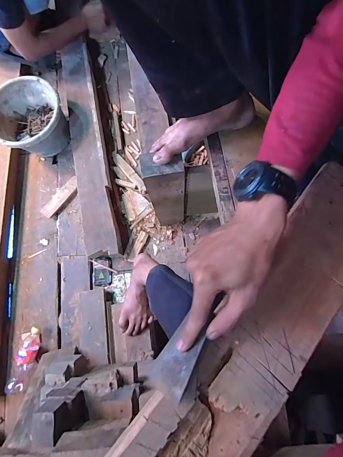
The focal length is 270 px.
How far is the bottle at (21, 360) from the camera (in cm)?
92.4
